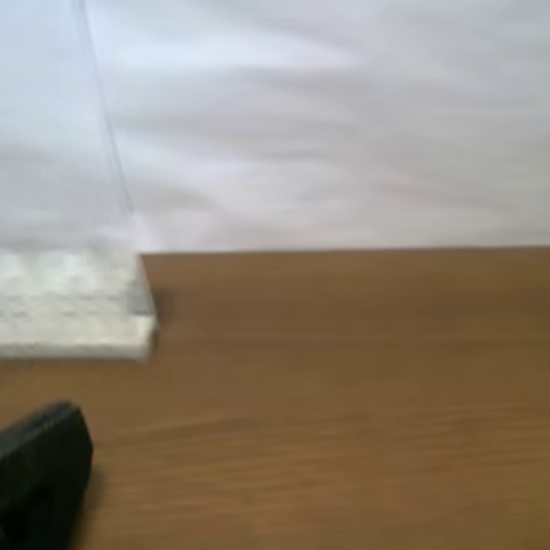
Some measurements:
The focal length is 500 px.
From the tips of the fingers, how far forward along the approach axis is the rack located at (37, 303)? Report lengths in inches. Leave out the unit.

10.5

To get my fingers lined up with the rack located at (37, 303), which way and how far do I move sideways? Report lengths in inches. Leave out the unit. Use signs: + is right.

-10.9

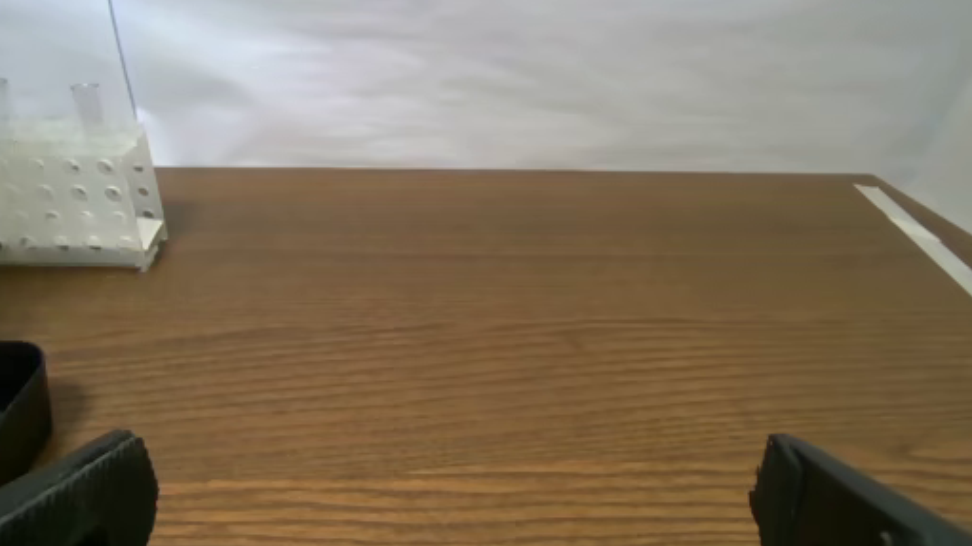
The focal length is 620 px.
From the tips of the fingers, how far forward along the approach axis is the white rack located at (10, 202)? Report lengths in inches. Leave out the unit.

11.2

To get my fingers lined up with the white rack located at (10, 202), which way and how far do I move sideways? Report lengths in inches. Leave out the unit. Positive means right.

-12.5

